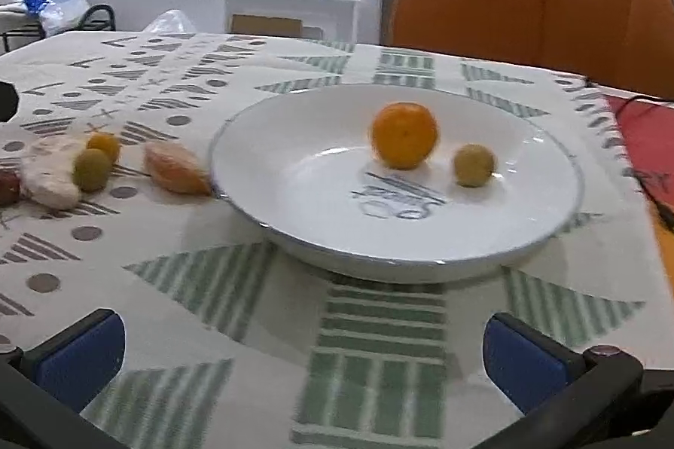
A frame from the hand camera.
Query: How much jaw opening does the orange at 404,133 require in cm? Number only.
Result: 4.3
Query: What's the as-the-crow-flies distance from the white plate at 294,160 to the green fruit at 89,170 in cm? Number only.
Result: 12.9
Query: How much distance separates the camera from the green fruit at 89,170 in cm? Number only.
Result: 33.5
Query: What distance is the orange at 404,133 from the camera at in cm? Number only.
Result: 34.6
